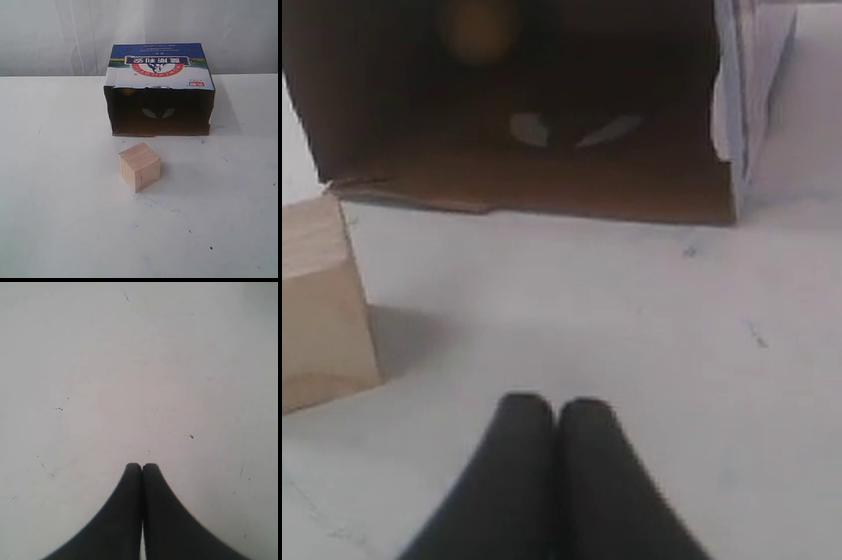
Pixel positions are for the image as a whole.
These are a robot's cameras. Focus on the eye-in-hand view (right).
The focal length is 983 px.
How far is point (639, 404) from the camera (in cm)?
38.1
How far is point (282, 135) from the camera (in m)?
0.632
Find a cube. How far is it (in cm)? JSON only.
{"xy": [282, 304], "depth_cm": 38.1}
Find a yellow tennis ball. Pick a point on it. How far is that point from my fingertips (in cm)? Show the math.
Where the fingertips would meet: at (550, 470), depth ≈ 12.0 cm
Yellow tennis ball: at (480, 20), depth ≈ 63.7 cm
Ahead = object depth - fingertip depth = 63.7 - 12.0 = 51.7 cm
Right of the fingertips ≈ -4.7 cm
Down from the fingertips ≈ -15.4 cm
Total distance = √(ahead² + right² + down²) = √(51.7² + (-4.7)² + (-15.4)²) = 54.1 cm
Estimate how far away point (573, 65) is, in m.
0.650
